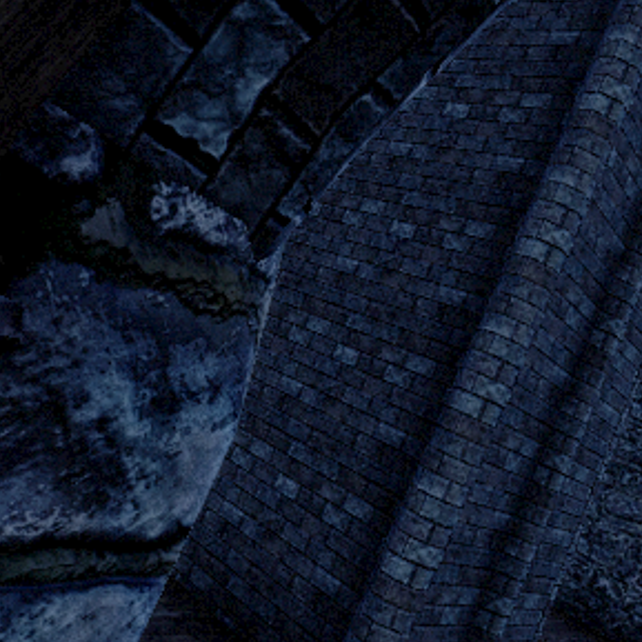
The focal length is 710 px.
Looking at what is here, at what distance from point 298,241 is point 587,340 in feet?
11.8

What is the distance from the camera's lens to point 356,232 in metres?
8.14

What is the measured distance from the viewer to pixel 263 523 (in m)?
7.57

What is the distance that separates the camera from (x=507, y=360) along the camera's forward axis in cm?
611

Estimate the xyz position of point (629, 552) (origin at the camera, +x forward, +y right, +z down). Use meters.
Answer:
(15.48, 6.95, 5.16)

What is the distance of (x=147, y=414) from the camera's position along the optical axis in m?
1.49

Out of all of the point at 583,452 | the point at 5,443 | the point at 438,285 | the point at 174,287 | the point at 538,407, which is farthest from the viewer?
the point at 583,452

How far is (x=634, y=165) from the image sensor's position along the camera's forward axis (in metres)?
6.79

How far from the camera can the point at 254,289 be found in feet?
5.29

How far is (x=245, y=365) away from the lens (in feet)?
5.45

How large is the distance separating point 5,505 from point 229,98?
85 centimetres

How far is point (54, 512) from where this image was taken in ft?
4.62

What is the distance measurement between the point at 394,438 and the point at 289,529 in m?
1.47

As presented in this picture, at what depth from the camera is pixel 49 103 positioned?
1.20m

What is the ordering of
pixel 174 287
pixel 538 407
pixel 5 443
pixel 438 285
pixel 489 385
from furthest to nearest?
1. pixel 438 285
2. pixel 538 407
3. pixel 489 385
4. pixel 174 287
5. pixel 5 443

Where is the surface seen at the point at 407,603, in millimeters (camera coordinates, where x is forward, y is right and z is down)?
(5981, 751, 2357)

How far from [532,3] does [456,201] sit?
2456mm

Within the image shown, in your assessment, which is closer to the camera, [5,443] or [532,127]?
[5,443]

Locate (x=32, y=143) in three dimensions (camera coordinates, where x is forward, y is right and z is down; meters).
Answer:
(1.20, -0.46, -0.29)

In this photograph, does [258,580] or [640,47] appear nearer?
[640,47]

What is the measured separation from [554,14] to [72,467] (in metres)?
7.59

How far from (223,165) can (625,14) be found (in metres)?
6.37

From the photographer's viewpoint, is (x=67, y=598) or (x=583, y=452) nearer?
(x=67, y=598)
